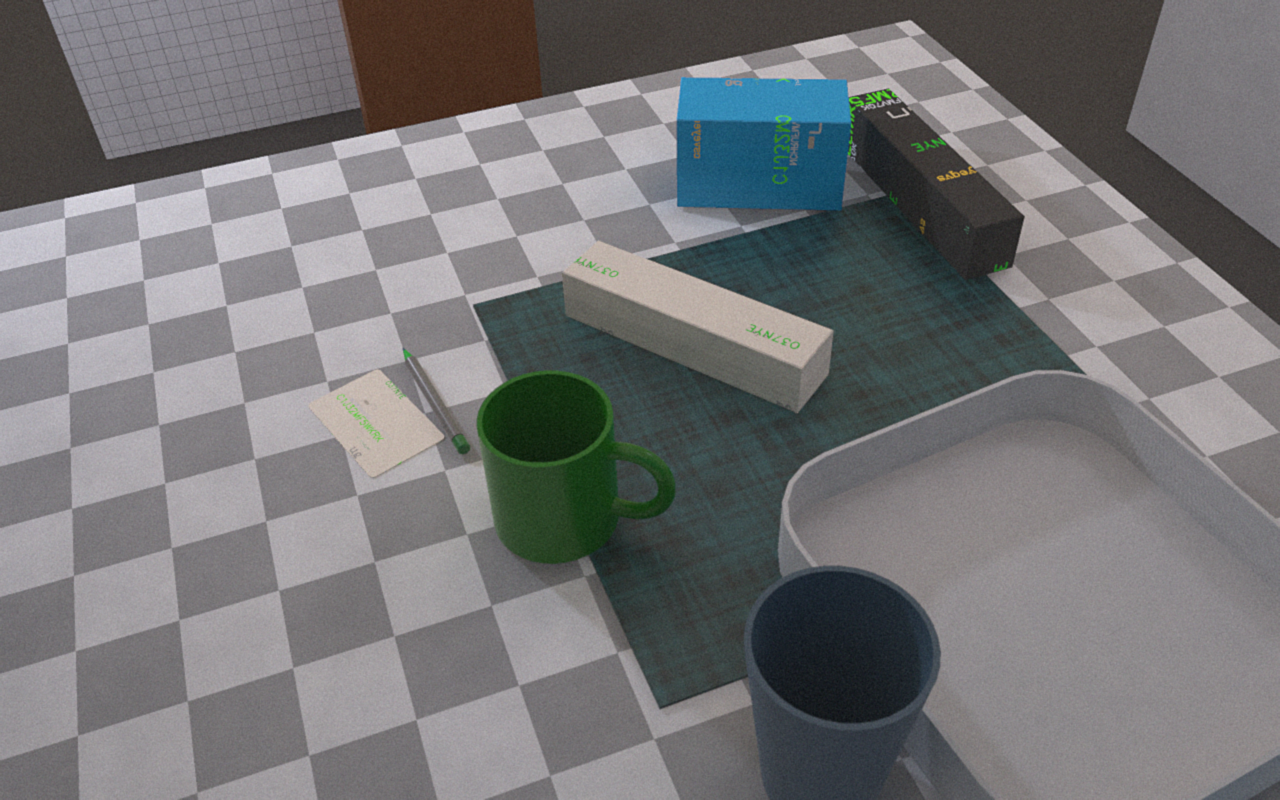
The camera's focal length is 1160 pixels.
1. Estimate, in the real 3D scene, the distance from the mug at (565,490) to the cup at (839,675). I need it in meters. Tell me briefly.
Close to 0.171 m.
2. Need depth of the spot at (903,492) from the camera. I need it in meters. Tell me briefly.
It's 0.688 m away.
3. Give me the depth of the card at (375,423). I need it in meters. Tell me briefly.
It's about 0.750 m away.
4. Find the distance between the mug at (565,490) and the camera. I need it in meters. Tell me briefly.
The mug at (565,490) sits about 0.620 m away.
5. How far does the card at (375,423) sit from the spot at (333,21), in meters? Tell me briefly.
Straight line: 1.603 m.
